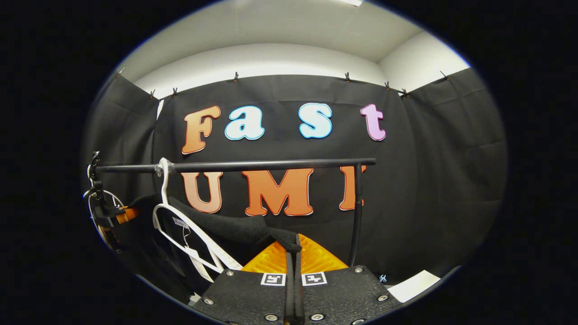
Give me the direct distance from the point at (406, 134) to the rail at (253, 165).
121.8cm.
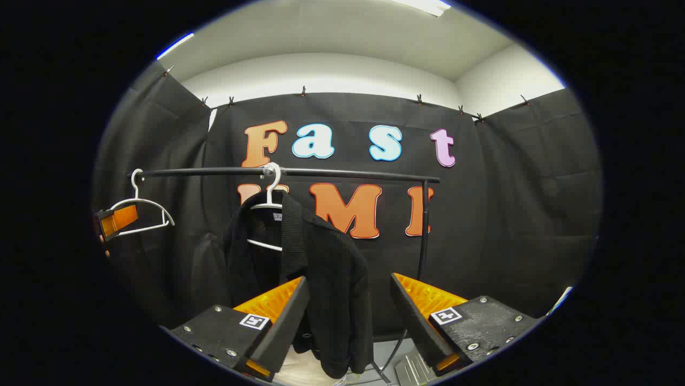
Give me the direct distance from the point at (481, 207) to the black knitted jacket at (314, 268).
129.1cm.
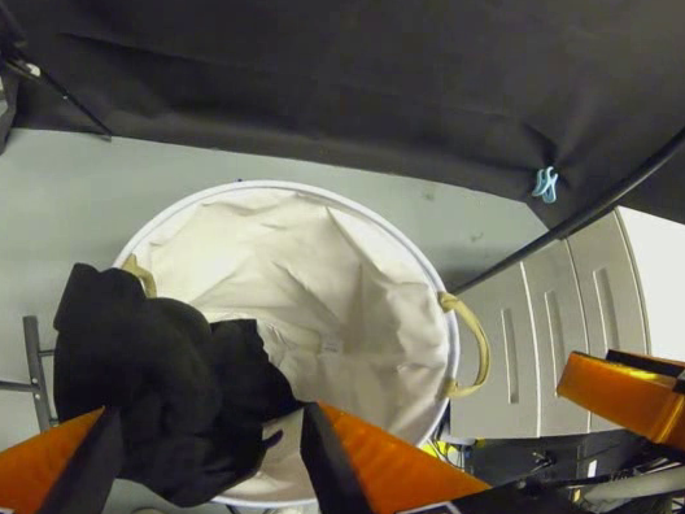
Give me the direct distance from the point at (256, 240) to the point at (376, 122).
69.7cm.
